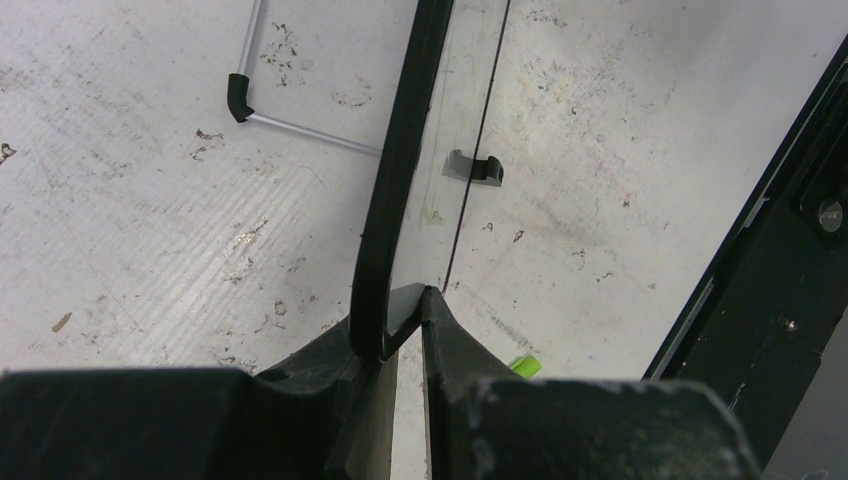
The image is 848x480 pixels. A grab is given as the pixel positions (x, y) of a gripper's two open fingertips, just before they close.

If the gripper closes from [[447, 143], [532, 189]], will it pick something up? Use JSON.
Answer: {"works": false, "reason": "blocked"}

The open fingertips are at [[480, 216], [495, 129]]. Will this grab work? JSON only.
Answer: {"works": true}

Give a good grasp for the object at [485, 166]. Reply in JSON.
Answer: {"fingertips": [[485, 200], [491, 144]]}

